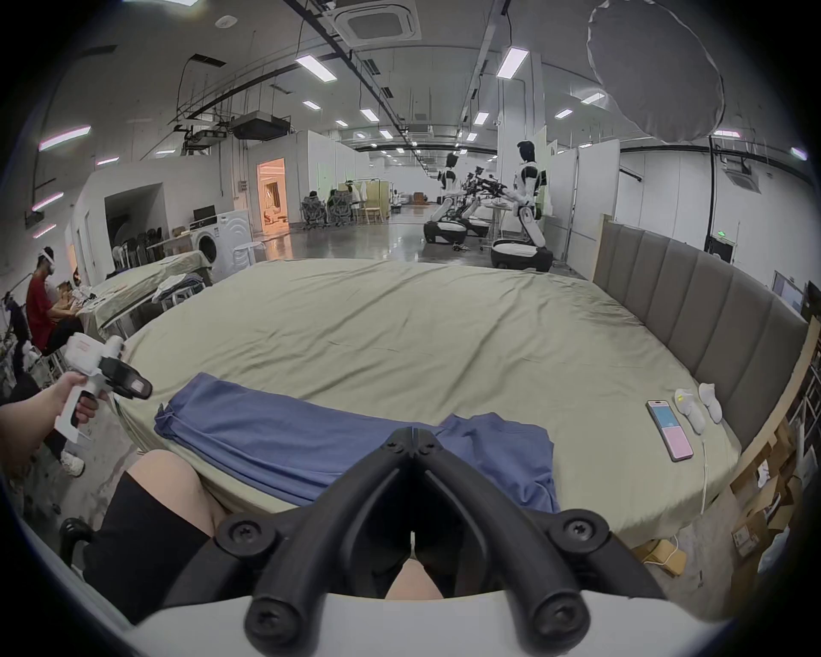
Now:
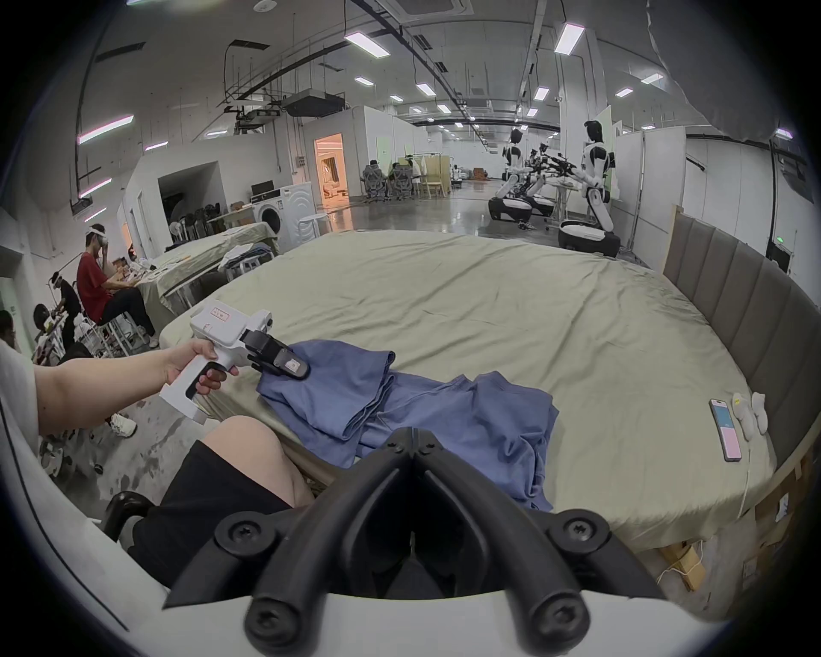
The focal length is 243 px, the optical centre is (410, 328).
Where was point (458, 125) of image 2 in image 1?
[400, 150]
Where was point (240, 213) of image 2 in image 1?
[179, 239]
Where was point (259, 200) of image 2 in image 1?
[197, 227]
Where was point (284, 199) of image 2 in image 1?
[221, 227]
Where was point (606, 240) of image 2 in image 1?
[538, 255]
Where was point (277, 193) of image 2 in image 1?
[215, 219]
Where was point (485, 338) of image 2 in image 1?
[385, 366]
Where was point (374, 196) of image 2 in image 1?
[313, 223]
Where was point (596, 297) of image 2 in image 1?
[514, 313]
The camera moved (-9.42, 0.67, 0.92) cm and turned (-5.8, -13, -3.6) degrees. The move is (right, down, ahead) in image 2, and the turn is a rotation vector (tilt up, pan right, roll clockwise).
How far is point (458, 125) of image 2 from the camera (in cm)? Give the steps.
Same point in image 1: (400, 150)
Lens distortion: too large to triangulate
Estimated depth: about 609.2 cm
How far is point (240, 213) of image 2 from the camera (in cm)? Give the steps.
Same point in image 1: (179, 239)
Lens distortion: too large to triangulate
Estimated depth: about 250.1 cm
